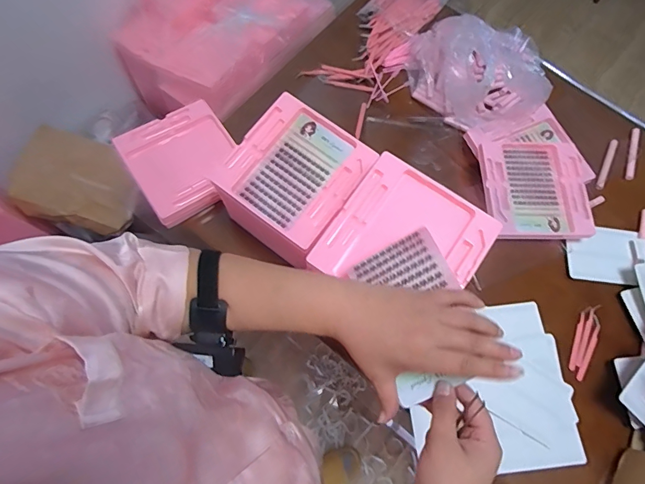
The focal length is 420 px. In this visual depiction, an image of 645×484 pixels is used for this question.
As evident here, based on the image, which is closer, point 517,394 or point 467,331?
point 467,331

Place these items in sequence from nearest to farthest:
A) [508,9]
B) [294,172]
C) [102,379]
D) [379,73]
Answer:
1. [102,379]
2. [294,172]
3. [379,73]
4. [508,9]

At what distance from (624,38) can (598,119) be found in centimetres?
164.3

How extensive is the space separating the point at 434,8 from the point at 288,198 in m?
0.66

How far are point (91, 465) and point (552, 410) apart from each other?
714mm

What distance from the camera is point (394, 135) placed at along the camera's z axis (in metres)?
0.91

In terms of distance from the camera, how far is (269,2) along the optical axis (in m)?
1.18

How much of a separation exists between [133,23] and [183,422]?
1.26m

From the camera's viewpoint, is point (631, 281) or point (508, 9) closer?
point (631, 281)

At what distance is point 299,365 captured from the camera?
1496mm

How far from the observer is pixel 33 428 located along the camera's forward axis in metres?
0.23

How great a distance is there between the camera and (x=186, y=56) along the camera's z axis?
112.5cm

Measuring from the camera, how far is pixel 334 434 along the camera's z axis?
145.4 cm

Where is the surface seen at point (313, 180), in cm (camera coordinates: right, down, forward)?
(-1.4, -9.8, 66.0)

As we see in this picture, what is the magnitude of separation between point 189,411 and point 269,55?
41.07 inches

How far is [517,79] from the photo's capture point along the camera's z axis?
73.3cm

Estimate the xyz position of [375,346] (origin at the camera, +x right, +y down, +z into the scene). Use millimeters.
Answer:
(50, 101, 399)

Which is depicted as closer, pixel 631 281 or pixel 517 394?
pixel 517 394

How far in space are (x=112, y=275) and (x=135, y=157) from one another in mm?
497

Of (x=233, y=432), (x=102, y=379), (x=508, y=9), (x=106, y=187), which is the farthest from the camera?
(x=508, y=9)

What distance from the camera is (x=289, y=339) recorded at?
150.5 centimetres

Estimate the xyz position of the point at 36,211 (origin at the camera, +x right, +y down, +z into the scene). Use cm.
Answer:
(-83.2, -8.9, 121.4)

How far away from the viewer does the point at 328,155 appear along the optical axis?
668 mm
